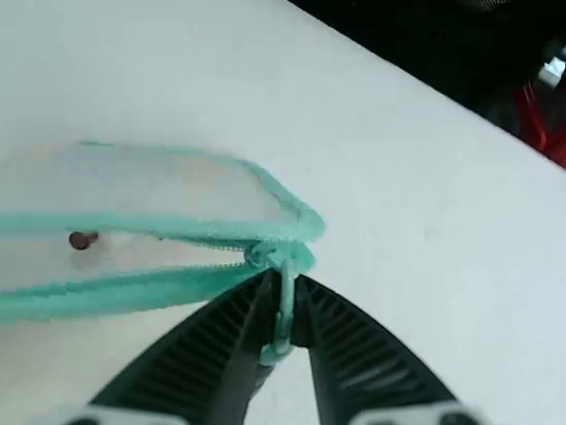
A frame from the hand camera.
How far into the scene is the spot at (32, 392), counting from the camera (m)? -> 0.294 m.
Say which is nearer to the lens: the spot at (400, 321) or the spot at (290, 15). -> Going with the spot at (400, 321).
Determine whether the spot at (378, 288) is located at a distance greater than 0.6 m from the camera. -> no
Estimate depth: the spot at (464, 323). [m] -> 0.361 m.
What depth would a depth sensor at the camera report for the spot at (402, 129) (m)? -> Maybe 0.422 m.
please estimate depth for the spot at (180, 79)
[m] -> Looks like 0.393 m.
